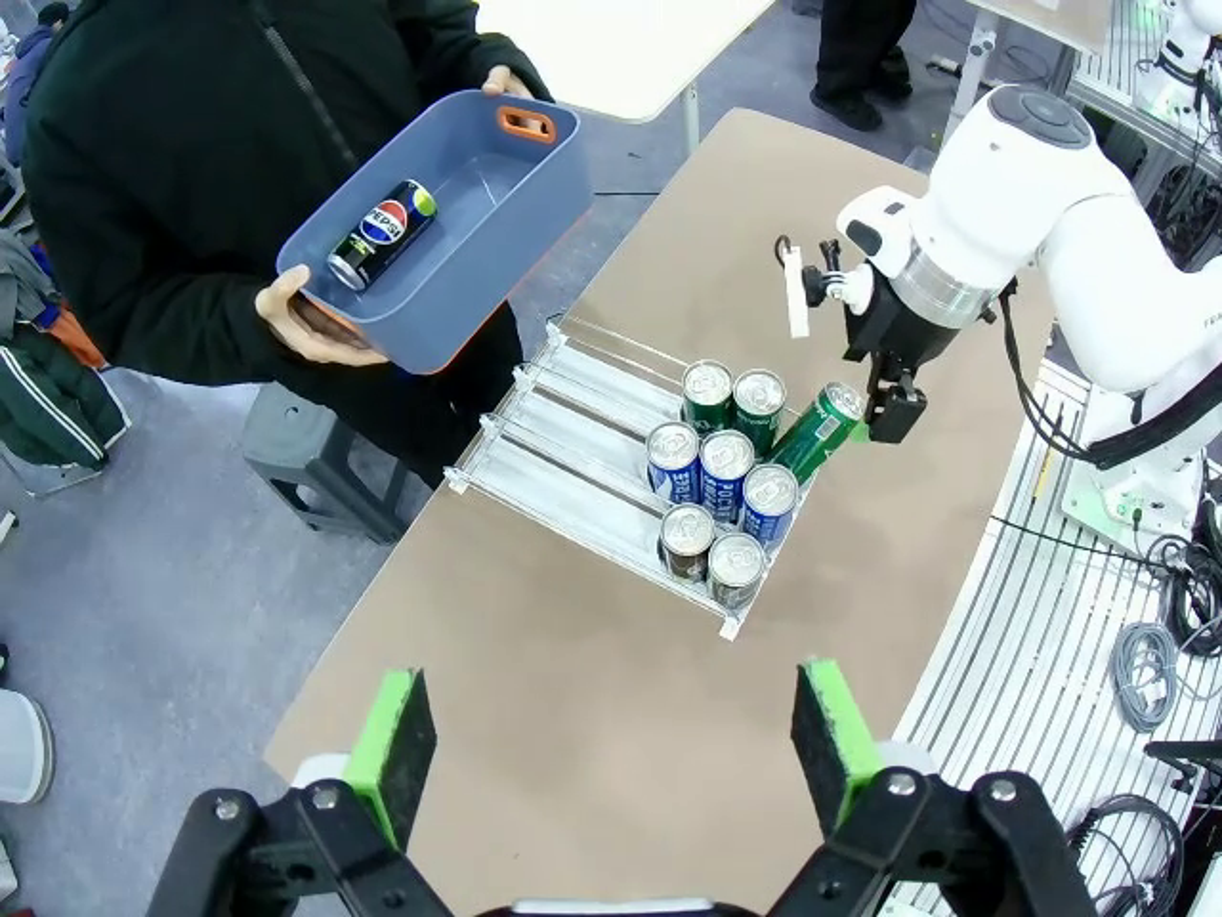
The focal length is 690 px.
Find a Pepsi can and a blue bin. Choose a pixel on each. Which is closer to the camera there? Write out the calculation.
Pepsi can: at (673, 447), depth ≈ 65.1 cm
Blue bin: at (520, 199), depth ≈ 56.4 cm
Depths: 56.4 < 65.1
Answer: blue bin
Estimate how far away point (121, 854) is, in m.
1.431
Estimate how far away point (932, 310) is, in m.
0.450
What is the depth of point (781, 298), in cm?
86.5
